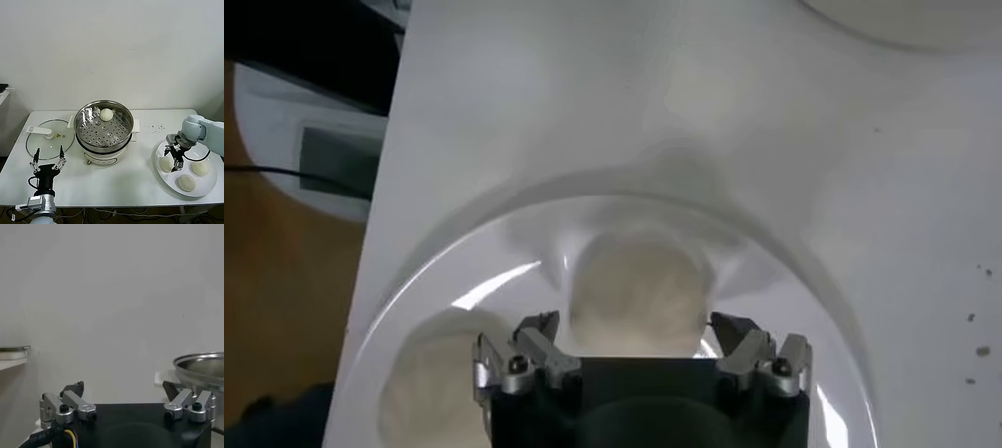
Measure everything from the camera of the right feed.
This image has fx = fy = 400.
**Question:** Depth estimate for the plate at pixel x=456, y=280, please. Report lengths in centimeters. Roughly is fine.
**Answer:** Approximately 24 cm.

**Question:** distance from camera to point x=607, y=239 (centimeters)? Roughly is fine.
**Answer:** Approximately 24 cm.

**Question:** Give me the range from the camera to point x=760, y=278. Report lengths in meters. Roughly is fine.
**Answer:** Approximately 0.23 m.

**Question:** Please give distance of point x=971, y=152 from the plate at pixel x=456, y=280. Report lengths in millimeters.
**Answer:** Approximately 340 mm.

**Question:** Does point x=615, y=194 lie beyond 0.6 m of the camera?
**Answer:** No.

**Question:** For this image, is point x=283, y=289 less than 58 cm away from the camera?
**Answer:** No.

